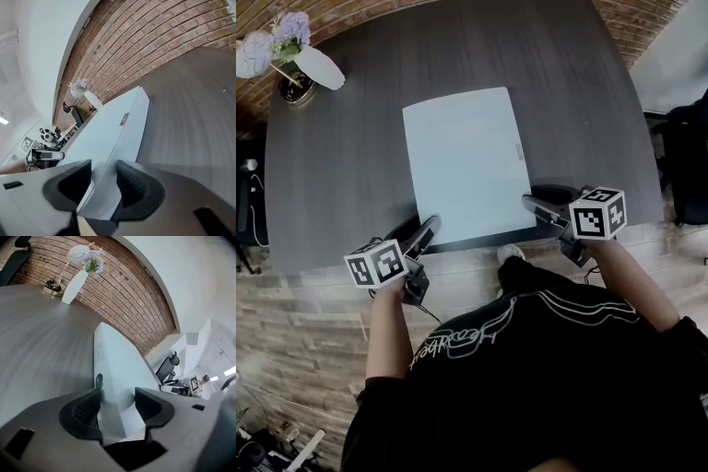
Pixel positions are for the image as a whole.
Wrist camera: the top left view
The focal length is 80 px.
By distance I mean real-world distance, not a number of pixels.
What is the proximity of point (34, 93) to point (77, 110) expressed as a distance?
1943 millimetres

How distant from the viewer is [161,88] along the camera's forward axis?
1.007 feet

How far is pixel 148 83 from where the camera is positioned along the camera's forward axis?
1.450 feet

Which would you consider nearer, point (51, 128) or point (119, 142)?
point (119, 142)

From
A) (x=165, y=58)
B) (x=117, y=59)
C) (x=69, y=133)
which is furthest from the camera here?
(x=69, y=133)

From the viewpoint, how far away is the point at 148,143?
0.537 feet

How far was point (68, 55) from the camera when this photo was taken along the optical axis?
2.149 ft

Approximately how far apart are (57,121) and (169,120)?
3363mm

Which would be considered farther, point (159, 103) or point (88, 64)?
point (88, 64)

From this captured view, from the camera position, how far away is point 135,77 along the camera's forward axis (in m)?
0.68

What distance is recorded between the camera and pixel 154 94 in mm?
304

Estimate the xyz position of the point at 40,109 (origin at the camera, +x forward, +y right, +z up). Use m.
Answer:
(2.295, -2.984, 0.364)

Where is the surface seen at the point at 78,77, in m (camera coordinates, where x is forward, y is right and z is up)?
(0.898, -0.489, 0.532)

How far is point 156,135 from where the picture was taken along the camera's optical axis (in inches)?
6.55

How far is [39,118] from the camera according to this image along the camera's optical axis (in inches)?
118.91

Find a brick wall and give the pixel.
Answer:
[161, 32]

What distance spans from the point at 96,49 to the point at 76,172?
879 millimetres

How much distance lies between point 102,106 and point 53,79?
3.048ft
